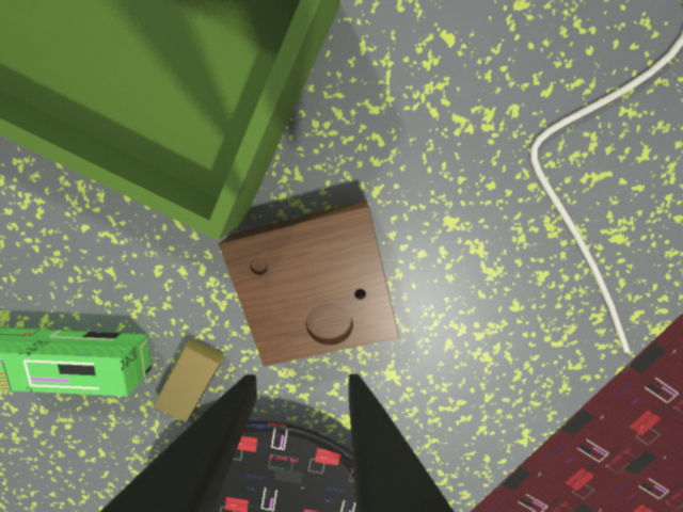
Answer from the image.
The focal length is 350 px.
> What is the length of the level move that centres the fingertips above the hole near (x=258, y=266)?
1.6 inches.
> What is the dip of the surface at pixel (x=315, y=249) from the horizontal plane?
0 degrees.
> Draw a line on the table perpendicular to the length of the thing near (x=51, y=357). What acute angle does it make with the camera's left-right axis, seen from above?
89 degrees.
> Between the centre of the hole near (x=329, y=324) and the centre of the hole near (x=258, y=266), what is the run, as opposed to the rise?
2.3 inches.
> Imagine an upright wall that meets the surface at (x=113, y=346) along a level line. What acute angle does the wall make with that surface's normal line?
90 degrees.
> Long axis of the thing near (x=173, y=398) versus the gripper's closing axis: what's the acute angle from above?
60 degrees.
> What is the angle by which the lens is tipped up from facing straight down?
17 degrees.
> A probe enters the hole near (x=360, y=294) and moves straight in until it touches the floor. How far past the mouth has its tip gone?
0.4 inches.
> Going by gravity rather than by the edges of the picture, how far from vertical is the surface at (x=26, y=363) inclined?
90 degrees.
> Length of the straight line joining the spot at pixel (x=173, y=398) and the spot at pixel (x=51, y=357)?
3.2 inches.
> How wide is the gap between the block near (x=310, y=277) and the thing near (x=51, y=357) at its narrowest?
3.4 inches.
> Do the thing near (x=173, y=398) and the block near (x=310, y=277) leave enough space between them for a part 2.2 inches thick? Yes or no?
No.
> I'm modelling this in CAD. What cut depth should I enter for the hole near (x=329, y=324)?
0.2 inches.
